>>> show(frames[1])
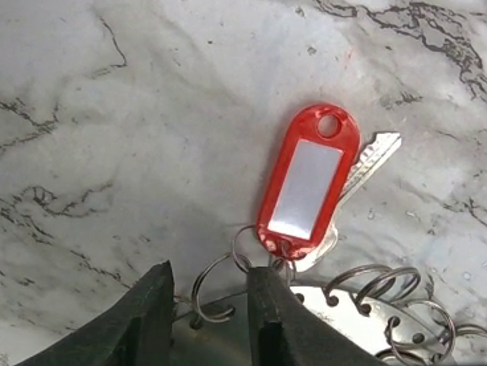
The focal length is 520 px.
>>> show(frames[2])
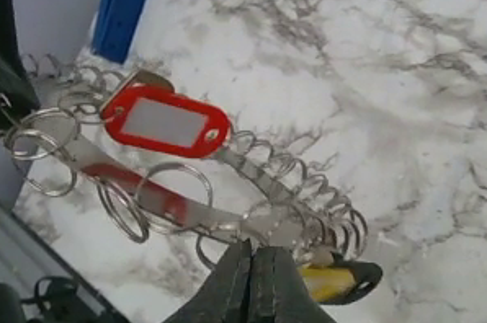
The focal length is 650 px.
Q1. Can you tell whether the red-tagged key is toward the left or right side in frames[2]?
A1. left

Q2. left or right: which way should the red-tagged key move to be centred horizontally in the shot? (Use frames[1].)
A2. left

